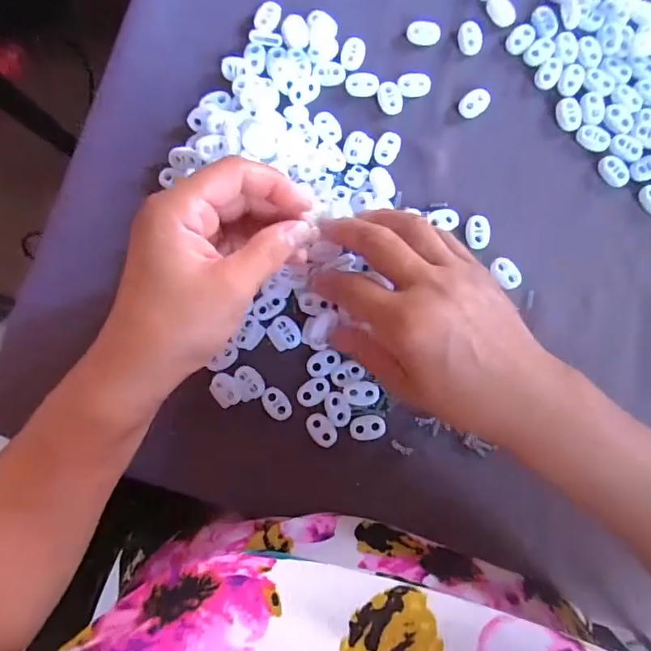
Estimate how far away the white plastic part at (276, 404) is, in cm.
30.7
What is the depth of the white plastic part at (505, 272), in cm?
31.9
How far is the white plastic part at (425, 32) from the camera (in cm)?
33.7
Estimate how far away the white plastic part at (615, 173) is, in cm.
32.4
